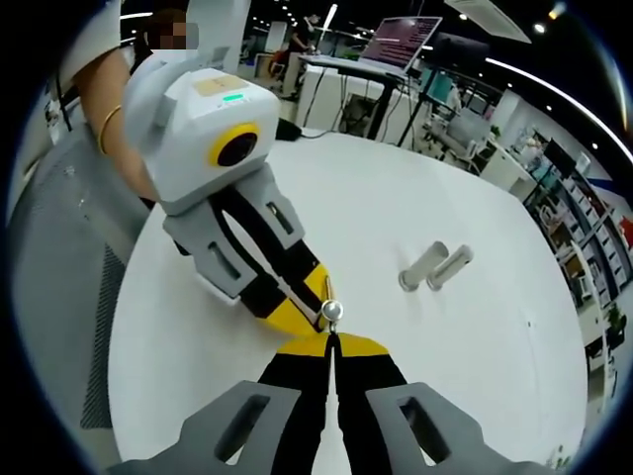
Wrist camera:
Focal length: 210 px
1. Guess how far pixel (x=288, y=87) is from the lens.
The depth is 277.3 cm.
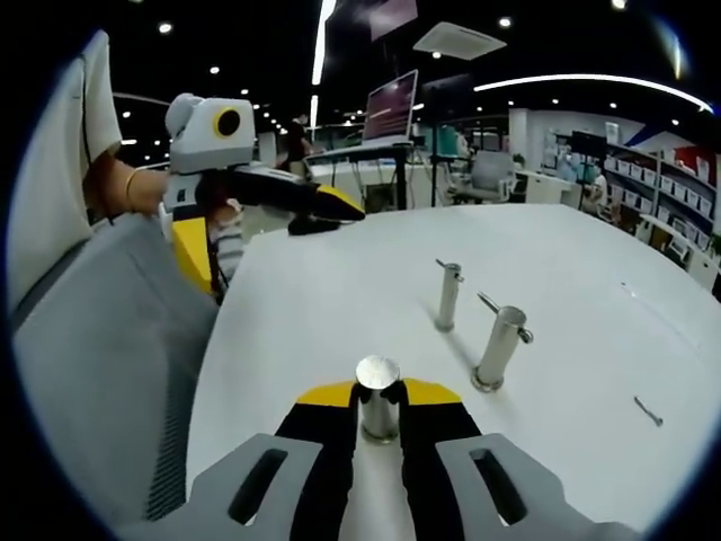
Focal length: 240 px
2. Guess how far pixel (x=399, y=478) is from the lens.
The depth is 9.7 cm.
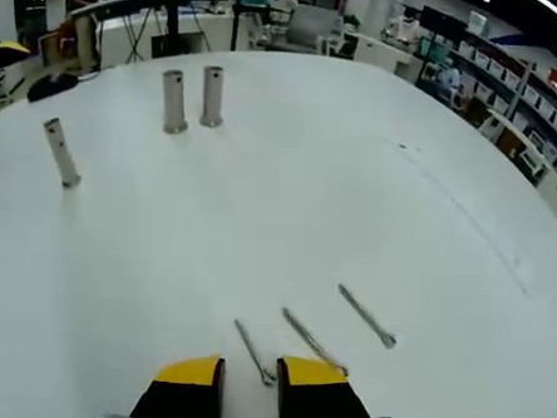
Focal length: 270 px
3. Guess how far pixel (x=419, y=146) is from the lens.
The depth is 36.6 cm.
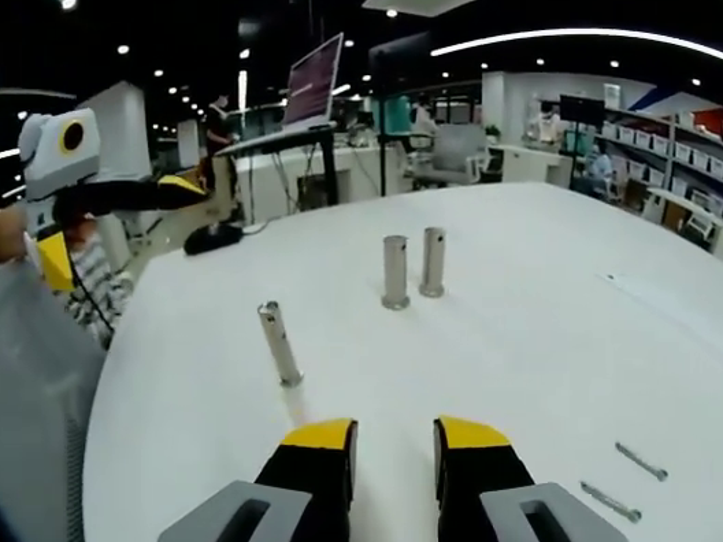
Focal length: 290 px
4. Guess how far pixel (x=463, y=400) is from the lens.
The depth is 16.2 cm.
